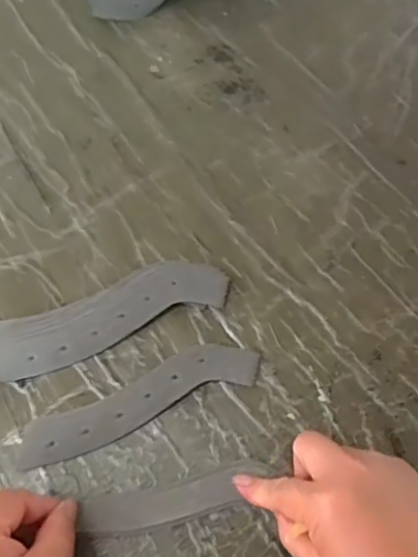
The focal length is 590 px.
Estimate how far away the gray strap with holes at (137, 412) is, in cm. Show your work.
Opposite edges: (16, 457), (259, 355)
Real size ≈ 17.9 cm
Size in the image = sqrt((259 - 16)^2 + (457 - 355)^2) = 264 px
Distance = focal length * real size / size in the image = 590 * 17.9 / 264 = 40.0 cm
